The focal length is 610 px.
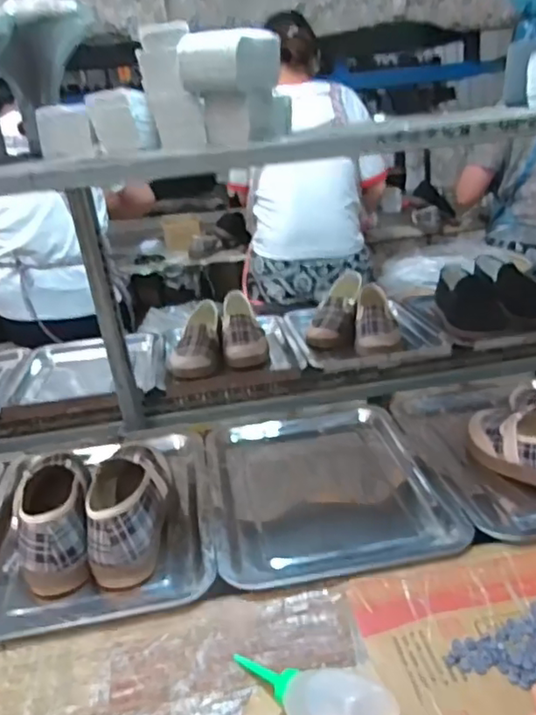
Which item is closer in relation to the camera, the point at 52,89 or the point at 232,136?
the point at 232,136

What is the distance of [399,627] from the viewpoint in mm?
510

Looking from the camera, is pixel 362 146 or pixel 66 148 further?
pixel 66 148

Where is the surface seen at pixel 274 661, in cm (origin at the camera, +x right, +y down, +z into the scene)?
(0.5, 25.8, 49.1)

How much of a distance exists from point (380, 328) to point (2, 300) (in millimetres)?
1212

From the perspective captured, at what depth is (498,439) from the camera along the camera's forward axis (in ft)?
2.416

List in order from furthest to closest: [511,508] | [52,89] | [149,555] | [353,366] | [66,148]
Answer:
[353,366] > [52,89] > [66,148] > [511,508] > [149,555]

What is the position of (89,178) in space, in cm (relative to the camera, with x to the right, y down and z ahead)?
(-17.0, -16.8, 61.5)

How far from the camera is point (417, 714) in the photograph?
434 millimetres

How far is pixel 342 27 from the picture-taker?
2.349 meters

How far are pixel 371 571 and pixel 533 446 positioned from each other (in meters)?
0.252

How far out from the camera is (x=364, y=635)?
19.91 inches

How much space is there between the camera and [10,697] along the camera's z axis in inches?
19.30

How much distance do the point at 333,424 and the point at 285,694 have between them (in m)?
0.502

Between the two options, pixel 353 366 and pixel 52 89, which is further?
pixel 353 366

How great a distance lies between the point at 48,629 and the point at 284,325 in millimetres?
902

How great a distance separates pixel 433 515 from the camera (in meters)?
0.670

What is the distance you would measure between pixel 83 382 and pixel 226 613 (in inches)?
40.80

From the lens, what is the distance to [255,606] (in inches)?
21.81

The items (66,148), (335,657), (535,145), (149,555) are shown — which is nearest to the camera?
(335,657)

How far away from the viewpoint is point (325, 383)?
1.066 metres

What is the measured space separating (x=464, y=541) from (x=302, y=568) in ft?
0.547

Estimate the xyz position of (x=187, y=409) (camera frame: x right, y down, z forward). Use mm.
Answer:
(-137, 91, 1043)
